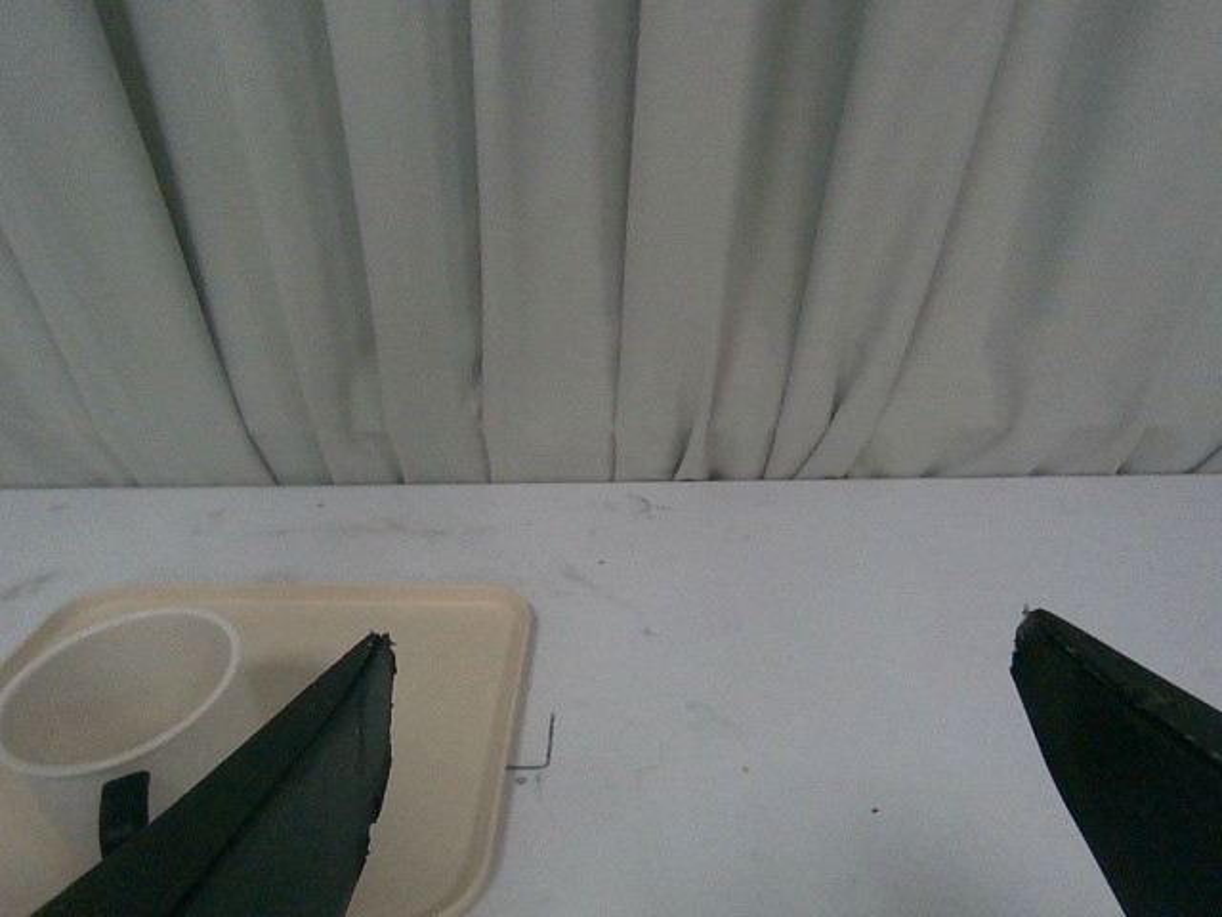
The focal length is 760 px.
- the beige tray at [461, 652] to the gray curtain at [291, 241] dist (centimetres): 28.0
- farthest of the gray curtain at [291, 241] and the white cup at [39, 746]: gray curtain
